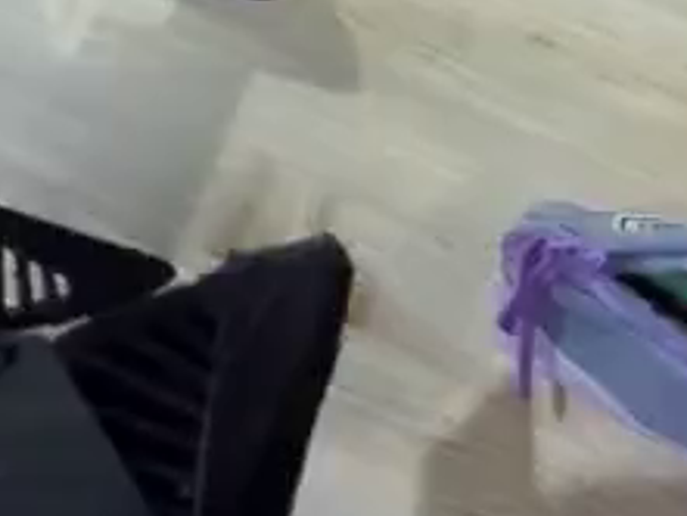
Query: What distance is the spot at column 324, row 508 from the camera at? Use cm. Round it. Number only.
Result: 46
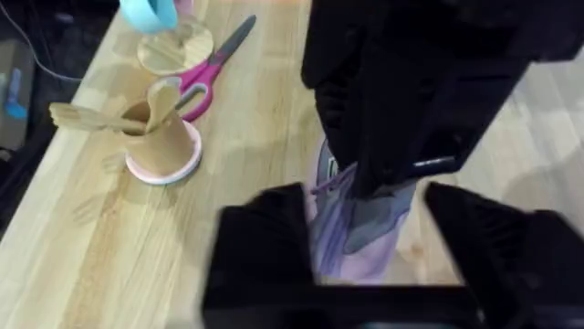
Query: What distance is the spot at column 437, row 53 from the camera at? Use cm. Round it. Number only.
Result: 10
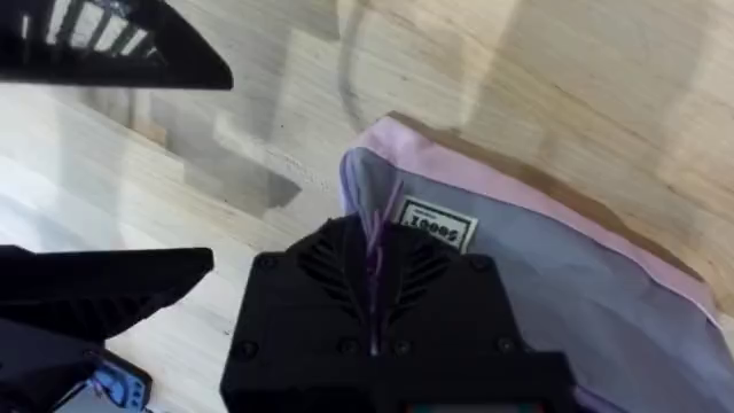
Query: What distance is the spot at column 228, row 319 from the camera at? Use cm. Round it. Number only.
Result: 37
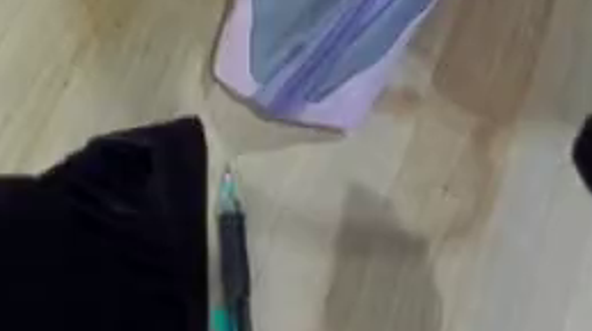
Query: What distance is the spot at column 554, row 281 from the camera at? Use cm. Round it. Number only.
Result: 39
